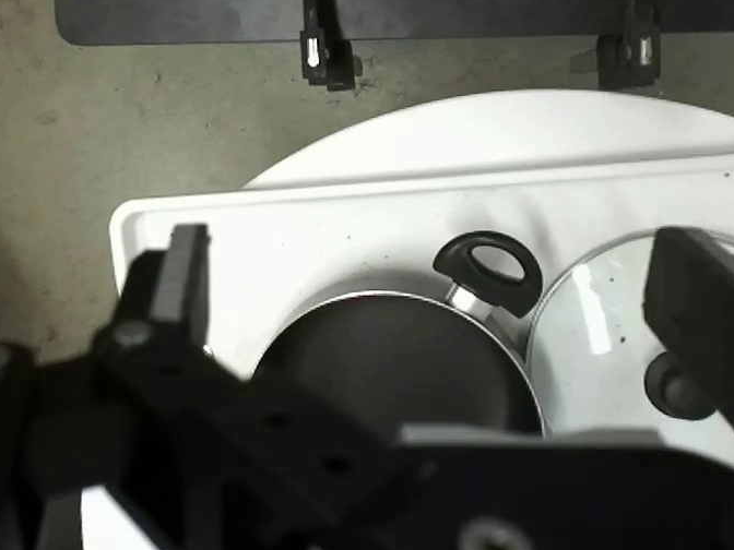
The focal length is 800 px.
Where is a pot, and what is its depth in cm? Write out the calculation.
Pixel: (400, 362)
Edges: (275, 338), (525, 332)
Span in pixels = √((525 − 275)² + (338 − 332)²) = 250 px
Actual span ≈ 22.9 cm
Depth = focal length × actual span ÷ span in pixels = 800 × 22.9 ÷ 250 = 73.3 cm
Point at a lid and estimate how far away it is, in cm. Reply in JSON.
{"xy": [590, 370], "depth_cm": 72.1}
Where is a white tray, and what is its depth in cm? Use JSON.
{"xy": [329, 232], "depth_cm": 76.2}
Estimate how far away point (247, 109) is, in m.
1.717
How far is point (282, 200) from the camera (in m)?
0.754
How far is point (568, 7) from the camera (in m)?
0.561
